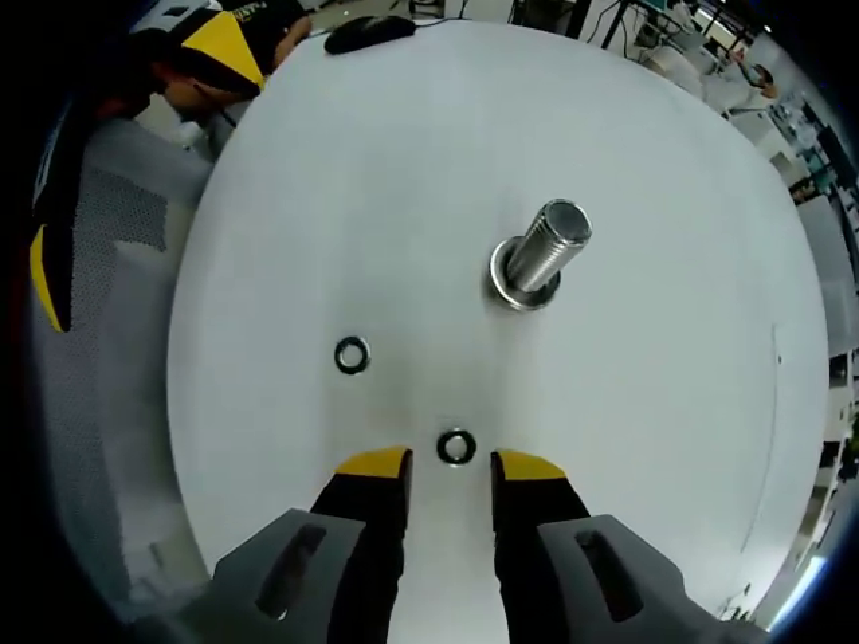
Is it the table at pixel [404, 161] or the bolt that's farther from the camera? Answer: table
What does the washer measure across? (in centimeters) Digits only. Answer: 2.0
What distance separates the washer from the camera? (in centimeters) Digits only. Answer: 13.1
